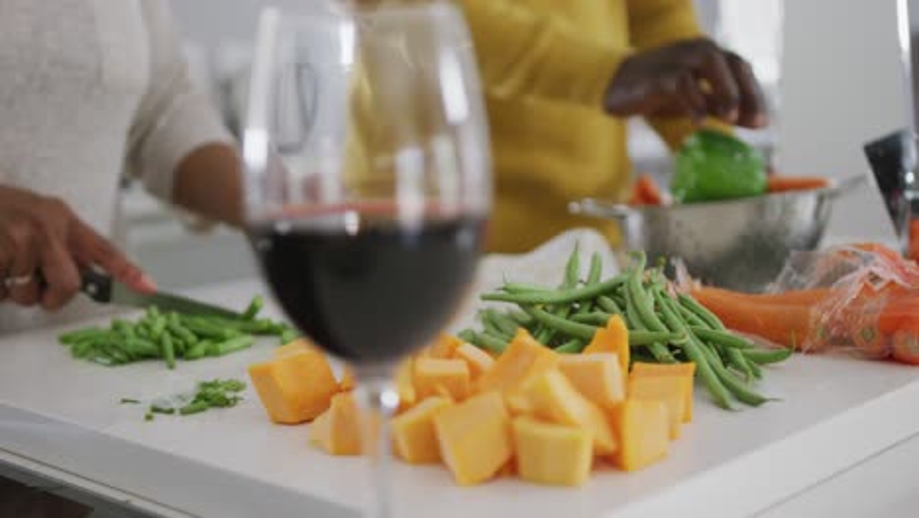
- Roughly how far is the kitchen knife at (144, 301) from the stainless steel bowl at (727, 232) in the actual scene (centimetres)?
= 57.3
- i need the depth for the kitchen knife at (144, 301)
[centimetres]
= 187.1
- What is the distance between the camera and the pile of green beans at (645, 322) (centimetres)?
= 146.7
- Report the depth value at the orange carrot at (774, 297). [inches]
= 62.7
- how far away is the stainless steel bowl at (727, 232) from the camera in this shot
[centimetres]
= 186.5
